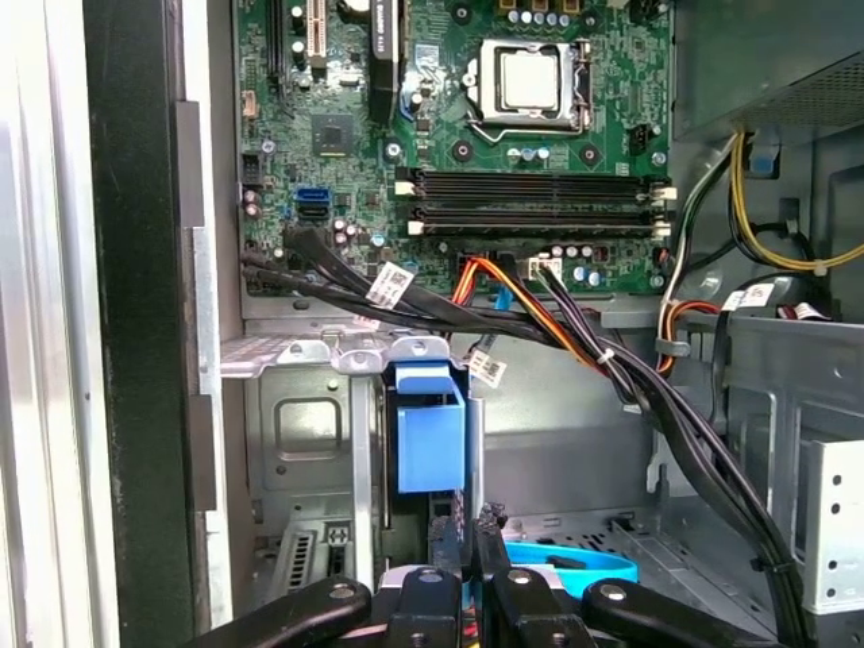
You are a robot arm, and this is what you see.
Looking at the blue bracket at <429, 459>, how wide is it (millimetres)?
21 mm
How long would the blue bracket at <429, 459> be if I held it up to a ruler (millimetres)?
39 mm
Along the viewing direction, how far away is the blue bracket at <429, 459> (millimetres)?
163 mm
